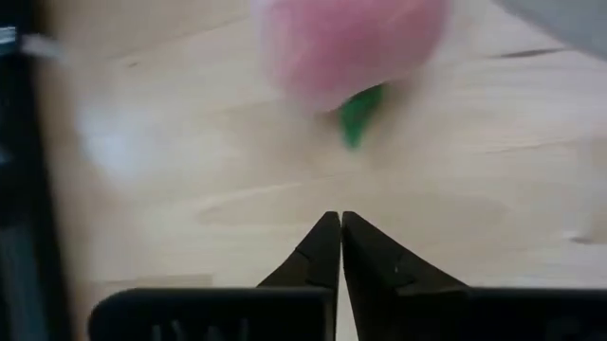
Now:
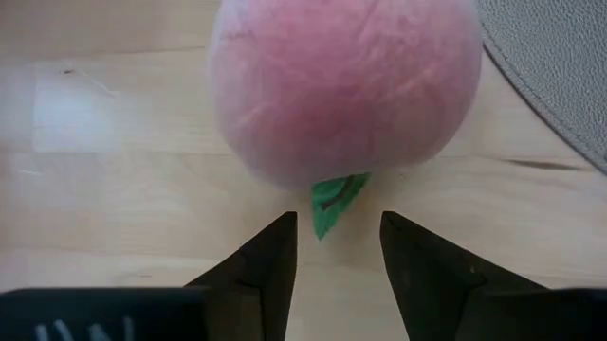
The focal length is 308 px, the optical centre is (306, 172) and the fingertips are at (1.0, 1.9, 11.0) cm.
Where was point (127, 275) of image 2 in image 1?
[206, 211]
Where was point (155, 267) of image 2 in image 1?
[224, 201]
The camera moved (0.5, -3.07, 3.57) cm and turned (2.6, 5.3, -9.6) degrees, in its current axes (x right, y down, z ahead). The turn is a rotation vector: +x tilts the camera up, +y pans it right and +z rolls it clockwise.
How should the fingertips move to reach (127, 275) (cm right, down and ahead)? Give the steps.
In image 1: (206, 211)
Lens distortion: small
With the camera's turn undone = (206, 211) rotated by (-2.6, -5.3, 9.6) degrees = (166, 206)
Shift in y = 206 − 275 = -69 px
Pixels from centre = 206 − 172 = 34 px
Depth = (focal length × move down − pixels from centre × move ahead) ÷ shift = (308 × (-3.07) − 34 × 3.57) ÷ (-69) = (-945.56 − 121.38) ÷ (-69) = -1066.94 ÷ (-69) = 15.5 cm
Right of the camera = (x − centre x) × depth ÷ focal length = (127 − 306) × 15.5 ÷ 308 = -9.0 cm
Down from the camera = (y − centre y) × depth ÷ focal length = (275 − 172) × 15.5 ÷ 308 = 5.2 cm
Offset = (right, down, depth) − fingertips = (-9.0, 5.2, 15.5) − (1.0, 1.9, 11.0) = (-10.0, 3.3, 4.5) cm
Between the fingers? no
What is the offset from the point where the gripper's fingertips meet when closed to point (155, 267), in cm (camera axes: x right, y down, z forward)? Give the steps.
In image 1: (224, 201)
Lens distortion: small
With the camera's turn undone = (224, 201) rotated by (-2.6, -5.3, 9.6) degrees = (187, 199)
Shift in y = 199 − 267 = -68 px
Pixels from centre = 199 − 172 = 27 px
Depth = (focal length × move down − pixels from centre × move ahead) ÷ shift = (308 × (-3.07) − 27 × 3.57) ÷ (-68) = (-945.56 − 96.39) ÷ (-68) = -1041.95 ÷ (-68) = 15.3 cm
Right of the camera = (x − centre x) × depth ÷ focal length = (155 − 306) × 15.3 ÷ 308 = -7.5 cm
Down from the camera = (y − centre y) × depth ÷ focal length = (267 − 172) × 15.3 ÷ 308 = 4.7 cm
Offset = (right, down, depth) − fingertips = (-7.5, 4.7, 15.3) − (1.0, 1.9, 11.0) = (-8.5, 2.8, 4.3) cm
Between the fingers? no
